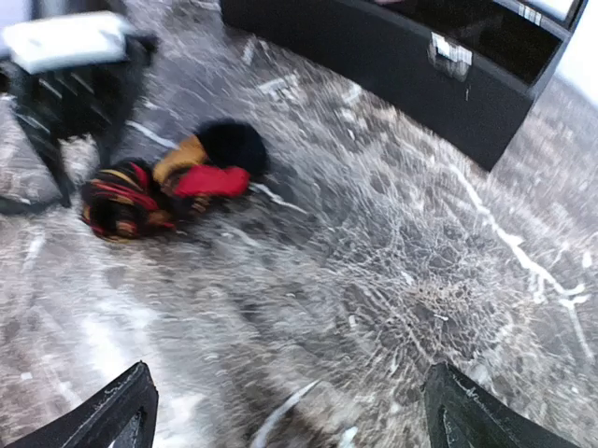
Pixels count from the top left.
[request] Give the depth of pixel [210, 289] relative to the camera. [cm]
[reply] 16.5
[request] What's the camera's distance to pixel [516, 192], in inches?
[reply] 7.9
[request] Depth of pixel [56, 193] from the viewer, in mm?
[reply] 200
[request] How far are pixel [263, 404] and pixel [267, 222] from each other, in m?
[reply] 0.101
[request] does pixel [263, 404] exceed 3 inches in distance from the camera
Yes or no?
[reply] yes
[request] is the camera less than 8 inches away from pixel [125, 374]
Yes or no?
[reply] yes
